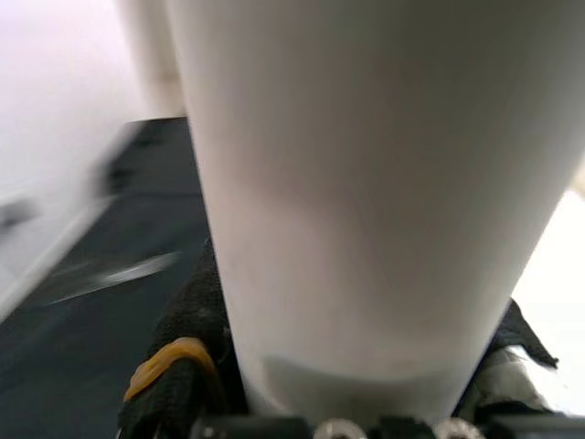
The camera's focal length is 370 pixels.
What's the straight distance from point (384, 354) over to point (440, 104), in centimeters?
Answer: 4.4 centimeters.
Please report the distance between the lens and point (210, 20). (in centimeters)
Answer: 4.4 centimeters.
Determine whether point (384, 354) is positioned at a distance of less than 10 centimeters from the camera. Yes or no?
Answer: Yes.
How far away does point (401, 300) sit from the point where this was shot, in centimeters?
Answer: 5.9 centimeters.
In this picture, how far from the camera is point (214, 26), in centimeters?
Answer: 4.4 centimeters.
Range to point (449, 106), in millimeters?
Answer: 43 millimeters.
